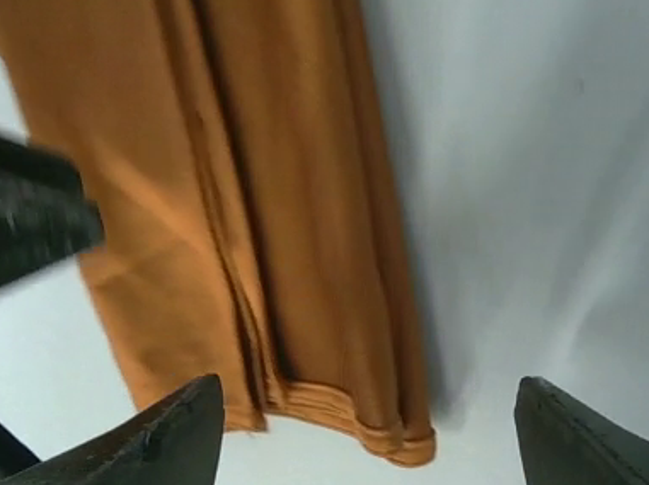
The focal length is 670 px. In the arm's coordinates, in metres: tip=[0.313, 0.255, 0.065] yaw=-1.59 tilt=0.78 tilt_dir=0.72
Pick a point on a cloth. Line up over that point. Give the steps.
Cloth: at (179, 39)
Where the gripper would land: (466, 323)
Error right in the image ≈ -0.095 m
Error up in the image ≈ 0.077 m
Image right, in the arm's axes = (cos(yaw), sin(yaw)) = (cos(-1.59), sin(-1.59)) = (-0.019, -1.000)
Image up, in the arm's axes = (-sin(yaw), cos(yaw)) = (1.000, -0.019)
Move = error right × image right + error up × image up = -0.095 × (-0.019, -1.000) + 0.077 × (1.000, -0.019) = (0.079, 0.094) m
New position = tip + move = (0.313, 0.255) + (0.079, 0.094) = (0.392, 0.349) m
Distance to move = √(0.079² + 0.094²) = 0.123 m
Lined up before moving (within 0.02 m)? 0.123 ≥ 0.02, so no
